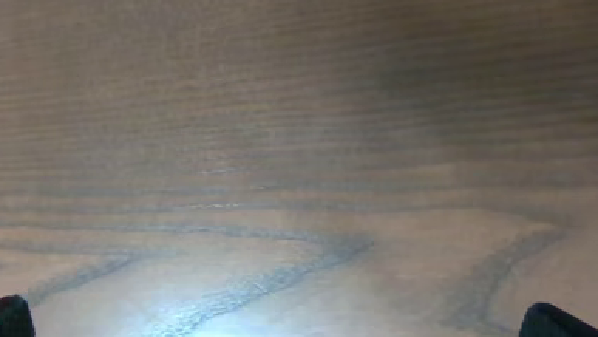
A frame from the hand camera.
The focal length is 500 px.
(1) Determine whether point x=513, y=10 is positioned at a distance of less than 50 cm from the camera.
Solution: Yes
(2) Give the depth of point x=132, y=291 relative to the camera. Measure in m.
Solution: 0.245 m
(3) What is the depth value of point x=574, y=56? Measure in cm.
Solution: 22.6 cm
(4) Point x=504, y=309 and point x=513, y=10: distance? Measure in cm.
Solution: 13.4 cm
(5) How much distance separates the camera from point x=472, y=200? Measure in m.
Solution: 0.228 m
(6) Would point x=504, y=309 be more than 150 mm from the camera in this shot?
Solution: Yes
